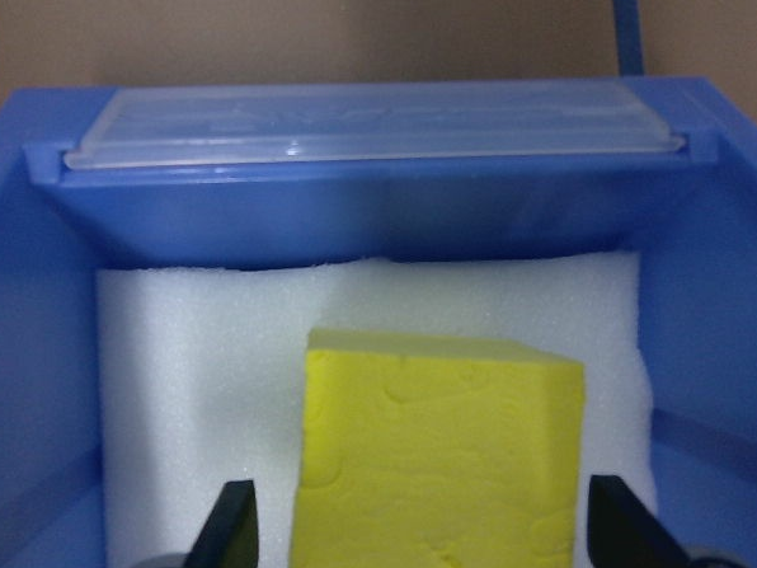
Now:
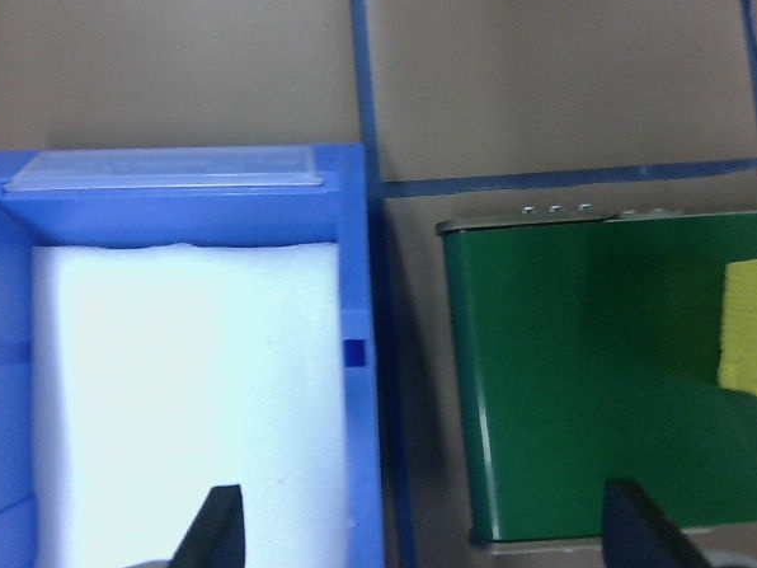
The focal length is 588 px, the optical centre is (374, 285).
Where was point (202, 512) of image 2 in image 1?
on the gripper
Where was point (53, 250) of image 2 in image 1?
[139, 277]
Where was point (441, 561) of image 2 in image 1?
out of view
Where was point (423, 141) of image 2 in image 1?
[713, 81]
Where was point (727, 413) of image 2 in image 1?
out of view
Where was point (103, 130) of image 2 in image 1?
[189, 57]
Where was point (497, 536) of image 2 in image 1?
out of view
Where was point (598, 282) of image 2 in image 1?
out of view
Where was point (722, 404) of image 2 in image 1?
out of view
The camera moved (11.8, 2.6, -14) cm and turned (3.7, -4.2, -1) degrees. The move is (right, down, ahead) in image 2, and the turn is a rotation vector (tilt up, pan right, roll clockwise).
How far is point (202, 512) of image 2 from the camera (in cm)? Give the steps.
Match in image 1: it moves with the camera, so can't triangulate
Depth: about 12.6 cm
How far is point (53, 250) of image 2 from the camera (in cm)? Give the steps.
Match in image 1: (139, 277)
Lens distortion: small
With the camera's turn undone = (139, 277) rotated by (-3.7, 4.2, 1) degrees = (187, 311)
Parallax in x = 187 - 53 = 134 px
Pixels from centre = 187 - 374 = -187 px
Depth = (focal length * move right - pixels from centre * move ahead) / parallax = (588 * 11.8 - (-187) * (-14)) / 134 = (6938.4 - 2618) / 134 = 4320.4 / 134 = 32.2 cm
